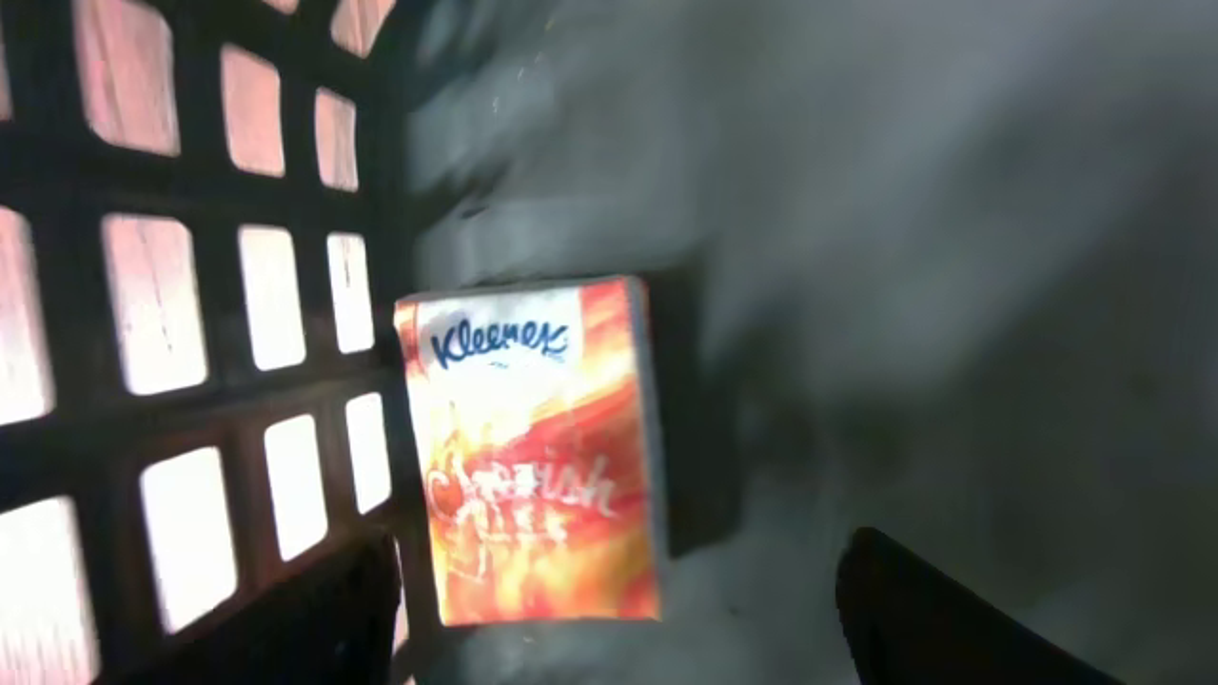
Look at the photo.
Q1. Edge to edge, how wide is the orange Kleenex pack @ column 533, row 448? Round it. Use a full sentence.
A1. To fit around the orange Kleenex pack @ column 533, row 448, the fingers should spread 5 cm.

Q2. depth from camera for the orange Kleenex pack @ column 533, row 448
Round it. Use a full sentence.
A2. The orange Kleenex pack @ column 533, row 448 sits 13 cm from the camera.

